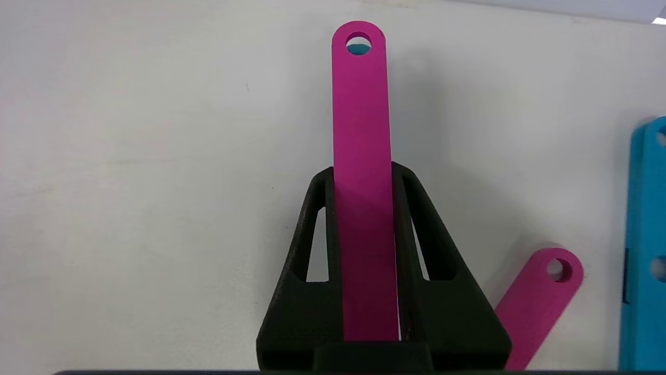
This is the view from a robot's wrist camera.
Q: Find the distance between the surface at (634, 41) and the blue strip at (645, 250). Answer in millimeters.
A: ~90 mm.
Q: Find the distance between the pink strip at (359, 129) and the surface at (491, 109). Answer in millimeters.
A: ~66 mm.
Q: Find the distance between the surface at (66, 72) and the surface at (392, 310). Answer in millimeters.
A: ~196 mm.
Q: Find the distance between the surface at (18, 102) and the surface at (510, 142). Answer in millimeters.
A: ~240 mm.
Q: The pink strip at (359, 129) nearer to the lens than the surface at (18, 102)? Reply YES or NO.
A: YES.
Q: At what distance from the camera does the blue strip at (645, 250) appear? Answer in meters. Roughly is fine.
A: ~0.12 m.
